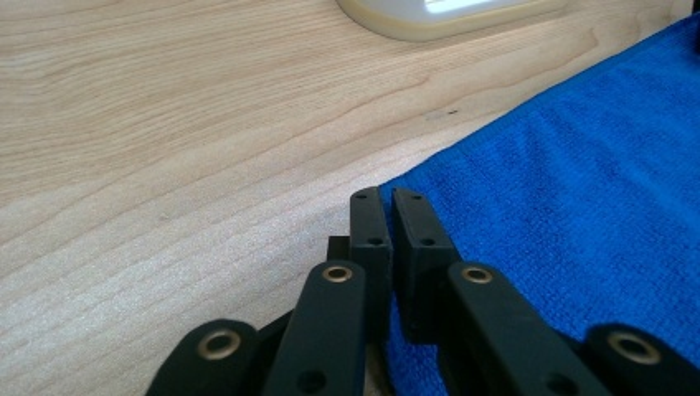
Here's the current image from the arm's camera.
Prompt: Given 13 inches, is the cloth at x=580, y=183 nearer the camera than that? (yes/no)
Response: yes

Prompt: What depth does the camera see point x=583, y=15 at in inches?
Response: Point x=583, y=15 sits about 8.9 inches away.

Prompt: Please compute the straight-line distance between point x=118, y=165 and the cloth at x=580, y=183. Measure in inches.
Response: 6.5 inches or so.

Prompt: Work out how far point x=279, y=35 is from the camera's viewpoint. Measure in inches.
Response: Depth: 6.2 inches.

